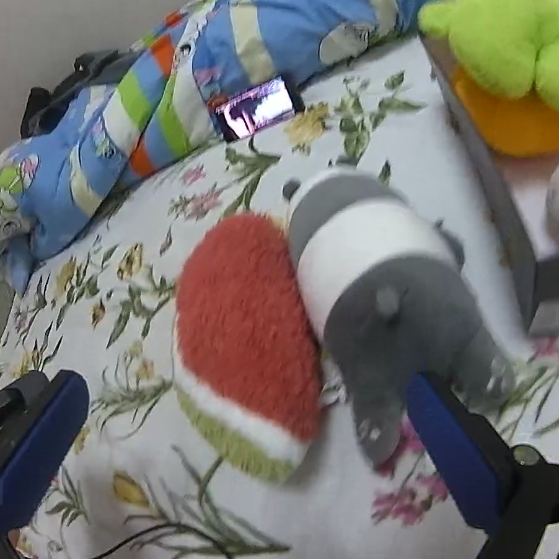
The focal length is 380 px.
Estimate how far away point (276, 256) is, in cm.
31.4
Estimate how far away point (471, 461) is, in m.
0.07
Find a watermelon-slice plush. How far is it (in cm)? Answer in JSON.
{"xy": [248, 331], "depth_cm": 26.6}
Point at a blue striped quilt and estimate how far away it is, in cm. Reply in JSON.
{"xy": [248, 28], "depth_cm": 55.9}
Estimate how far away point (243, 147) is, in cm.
62.4
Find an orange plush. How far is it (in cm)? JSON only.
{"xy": [520, 121], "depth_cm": 18.3}
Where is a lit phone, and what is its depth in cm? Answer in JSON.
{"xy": [257, 108], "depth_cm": 62.4}
